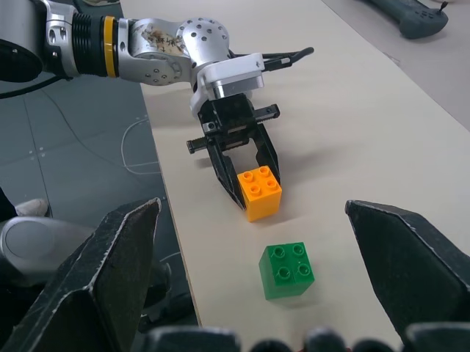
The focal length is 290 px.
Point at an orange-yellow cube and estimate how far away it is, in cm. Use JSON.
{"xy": [261, 191], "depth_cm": 25.1}
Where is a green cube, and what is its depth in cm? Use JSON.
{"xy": [286, 270], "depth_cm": 21.5}
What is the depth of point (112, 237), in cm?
6.9
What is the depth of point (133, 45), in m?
0.286
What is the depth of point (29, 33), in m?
0.255
